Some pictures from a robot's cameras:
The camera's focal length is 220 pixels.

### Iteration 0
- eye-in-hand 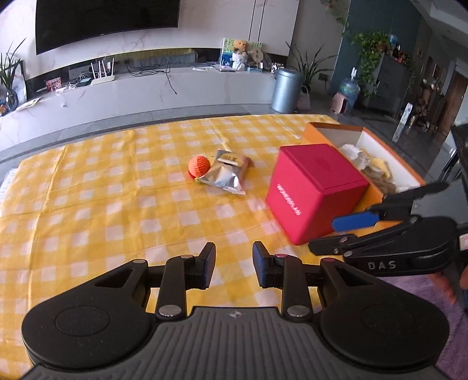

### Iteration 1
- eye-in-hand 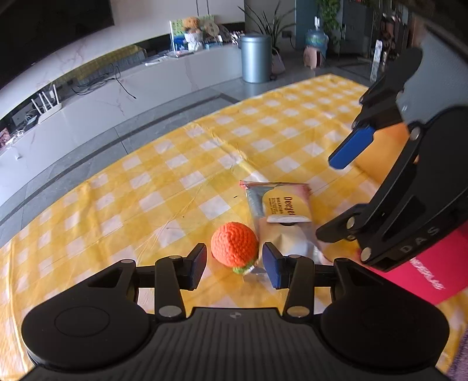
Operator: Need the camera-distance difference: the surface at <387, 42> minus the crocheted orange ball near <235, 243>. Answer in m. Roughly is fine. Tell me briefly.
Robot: Approximately 2.6 m.
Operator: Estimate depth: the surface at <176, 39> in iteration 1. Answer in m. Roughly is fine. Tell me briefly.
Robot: It's 1.3 m away.
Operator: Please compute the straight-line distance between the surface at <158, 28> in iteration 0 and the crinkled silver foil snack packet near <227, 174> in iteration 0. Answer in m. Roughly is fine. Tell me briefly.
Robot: It's about 1.6 m.
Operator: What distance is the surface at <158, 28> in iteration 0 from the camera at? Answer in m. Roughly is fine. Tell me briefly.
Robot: Depth: 1.2 m.
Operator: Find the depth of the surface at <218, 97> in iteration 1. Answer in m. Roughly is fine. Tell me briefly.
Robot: Close to 1.4 m.
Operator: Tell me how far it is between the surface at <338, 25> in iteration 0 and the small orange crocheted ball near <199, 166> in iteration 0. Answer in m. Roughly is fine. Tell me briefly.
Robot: 2.7 m or so.
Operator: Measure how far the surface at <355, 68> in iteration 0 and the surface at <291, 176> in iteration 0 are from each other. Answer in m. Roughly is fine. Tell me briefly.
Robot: 2.8 m or so.
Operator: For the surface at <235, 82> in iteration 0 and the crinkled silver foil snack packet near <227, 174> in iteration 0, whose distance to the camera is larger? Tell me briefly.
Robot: The surface at <235, 82> in iteration 0, by depth.
